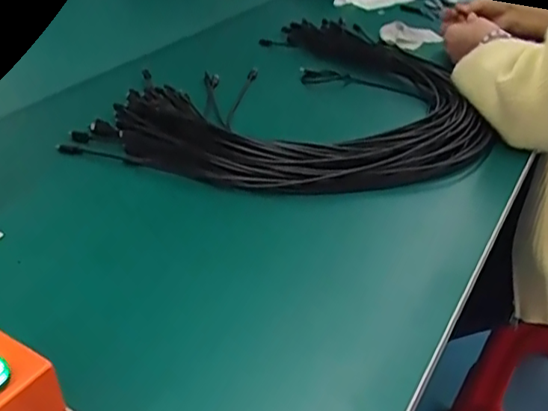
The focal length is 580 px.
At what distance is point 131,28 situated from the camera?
1.306 meters

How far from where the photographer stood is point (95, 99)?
2.630 ft

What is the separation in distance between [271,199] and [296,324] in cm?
19.2

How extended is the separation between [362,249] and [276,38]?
541 mm

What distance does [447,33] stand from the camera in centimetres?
101.4

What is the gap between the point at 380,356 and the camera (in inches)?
29.80

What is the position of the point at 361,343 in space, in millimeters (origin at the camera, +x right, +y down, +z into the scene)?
(113, 178, 748)

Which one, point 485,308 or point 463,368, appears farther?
point 463,368

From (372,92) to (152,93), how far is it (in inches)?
12.13

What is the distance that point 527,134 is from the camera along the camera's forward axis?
0.668 meters

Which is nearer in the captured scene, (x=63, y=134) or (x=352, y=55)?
(x=63, y=134)

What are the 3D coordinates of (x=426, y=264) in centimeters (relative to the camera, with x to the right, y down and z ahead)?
(18.8, 7.2, 71.5)

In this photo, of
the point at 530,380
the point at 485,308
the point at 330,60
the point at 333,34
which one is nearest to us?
the point at 485,308

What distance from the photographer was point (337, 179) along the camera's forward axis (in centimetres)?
62.6

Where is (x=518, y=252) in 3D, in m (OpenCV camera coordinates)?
(0.326, 0.063, 0.776)

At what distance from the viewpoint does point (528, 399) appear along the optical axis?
1.398m

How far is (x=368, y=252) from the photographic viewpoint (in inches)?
27.43

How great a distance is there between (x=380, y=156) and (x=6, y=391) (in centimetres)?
45.5

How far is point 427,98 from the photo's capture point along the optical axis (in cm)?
82.8

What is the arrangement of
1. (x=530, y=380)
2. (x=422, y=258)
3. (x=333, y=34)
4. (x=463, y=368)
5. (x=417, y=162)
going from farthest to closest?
(x=530, y=380) > (x=463, y=368) > (x=333, y=34) > (x=422, y=258) > (x=417, y=162)

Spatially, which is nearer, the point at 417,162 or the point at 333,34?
the point at 417,162

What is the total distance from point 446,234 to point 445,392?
0.671 m

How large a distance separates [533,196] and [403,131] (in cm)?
22.0
